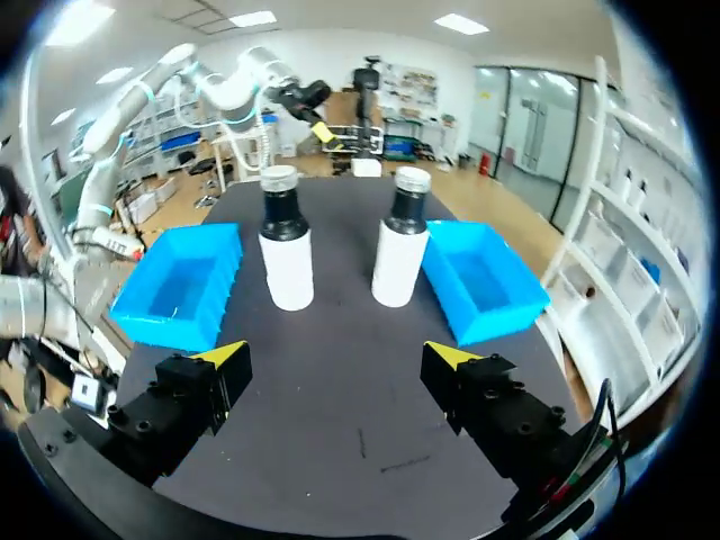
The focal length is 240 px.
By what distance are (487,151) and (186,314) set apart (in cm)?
517.1

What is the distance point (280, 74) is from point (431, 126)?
4.547 metres

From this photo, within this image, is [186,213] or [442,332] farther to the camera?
[186,213]

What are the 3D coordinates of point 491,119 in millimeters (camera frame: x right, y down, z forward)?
(2827, -2824, 3404)

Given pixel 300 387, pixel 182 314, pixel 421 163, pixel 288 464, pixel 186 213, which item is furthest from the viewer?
pixel 421 163

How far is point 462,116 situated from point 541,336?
206.35 inches

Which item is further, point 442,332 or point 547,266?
point 547,266

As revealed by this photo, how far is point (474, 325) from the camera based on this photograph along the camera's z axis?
26.9 centimetres

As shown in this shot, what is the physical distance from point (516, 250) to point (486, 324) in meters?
2.193

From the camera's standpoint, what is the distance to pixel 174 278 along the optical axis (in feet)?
1.175

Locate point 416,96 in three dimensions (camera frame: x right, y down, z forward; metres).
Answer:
(1.333, -3.199, 3.585)

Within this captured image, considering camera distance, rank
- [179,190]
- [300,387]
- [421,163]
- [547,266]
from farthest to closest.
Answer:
[421,163] → [179,190] → [547,266] → [300,387]

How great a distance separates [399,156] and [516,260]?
394.0 centimetres

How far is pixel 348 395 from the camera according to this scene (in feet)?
0.808

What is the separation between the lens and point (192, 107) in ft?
9.189

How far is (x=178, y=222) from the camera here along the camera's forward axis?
195.8 cm

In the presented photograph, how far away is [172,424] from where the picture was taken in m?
0.040

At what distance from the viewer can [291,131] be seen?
369.7 centimetres

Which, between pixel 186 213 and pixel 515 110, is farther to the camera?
pixel 515 110

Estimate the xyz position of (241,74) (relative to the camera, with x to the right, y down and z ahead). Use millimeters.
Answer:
(-264, -472, 410)

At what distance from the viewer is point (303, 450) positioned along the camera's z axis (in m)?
0.189

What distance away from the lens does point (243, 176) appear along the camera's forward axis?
8.936ft

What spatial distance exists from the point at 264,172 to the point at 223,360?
0.206m
